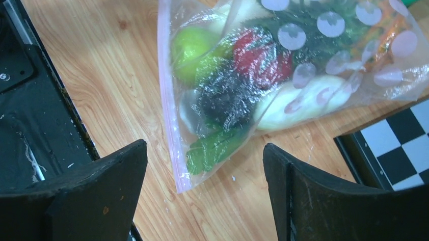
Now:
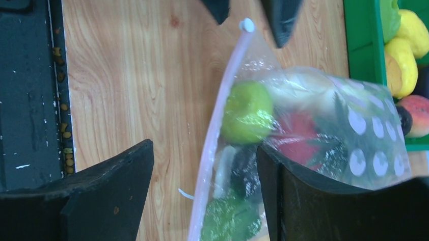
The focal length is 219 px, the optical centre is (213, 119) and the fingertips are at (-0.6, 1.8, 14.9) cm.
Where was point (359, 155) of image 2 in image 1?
[293, 29]
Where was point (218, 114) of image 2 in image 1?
[166, 69]
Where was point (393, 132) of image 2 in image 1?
out of view
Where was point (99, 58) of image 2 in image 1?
[85, 79]
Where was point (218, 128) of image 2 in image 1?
[170, 79]
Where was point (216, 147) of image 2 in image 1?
[173, 95]
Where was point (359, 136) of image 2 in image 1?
[282, 12]
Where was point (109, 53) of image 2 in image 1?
[90, 73]
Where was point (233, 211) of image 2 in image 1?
[218, 139]
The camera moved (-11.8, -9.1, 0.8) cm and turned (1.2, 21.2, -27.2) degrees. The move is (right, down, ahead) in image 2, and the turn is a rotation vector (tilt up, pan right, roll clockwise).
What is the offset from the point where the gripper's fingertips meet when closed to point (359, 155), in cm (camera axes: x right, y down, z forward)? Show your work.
Same point in image 1: (293, 29)
Lens distortion: small
With the camera's turn undone = (293, 29) rotated by (-1.2, -21.2, 27.2) degrees = (239, 66)
Shift in x = 239 - 359 = -120 px
Pixels from centre = 239 - 213 = 26 px
Depth = (focal length × move right - pixels from centre × move ahead) / shift = (219 × (-11.8) - 26 × 0.8) / (-120) = (-2584.2 - 20.8) / (-120) = -2605 / (-120) = 21.7 cm
Right of the camera ≈ 14.7 cm
Down from the camera ≈ 3.6 cm
Offset = (right, down, depth) - fingertips = (14.7, 3.6, 21.7) - (-0.6, 1.8, 14.9) = (15.3, 1.8, 6.8) cm
Is that point where the fingertips would close? no
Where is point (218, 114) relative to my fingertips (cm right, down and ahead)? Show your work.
Same point in image 1: (166, 69)
Lens distortion: small
With the camera's turn undone = (166, 69) rotated by (-1.2, -21.2, 27.2) degrees = (107, 28)
Shift in x = 107 - 218 = -111 px
Pixels from centre = 107 - 213 = -106 px
Depth = (focal length × move right - pixels from centre × move ahead) / shift = (219 × (-11.8) - (-106) × 0.8) / (-111) = (-2584.2 - (-84.8)) / (-111) = -2499.4 / (-111) = 22.5 cm
Right of the camera = (x - centre x) × depth / focal length = (218 - 213) × 22.5 / 219 = 0.5 cm
Down from the camera = (y - centre y) × depth / focal length = (114 - 119) × 22.5 / 219 = -0.5 cm
Offset = (right, down, depth) - fingertips = (0.5, -0.5, 22.5) - (-0.6, 1.8, 14.9) = (1.1, -2.3, 7.6) cm
Is that point where the fingertips would close? no
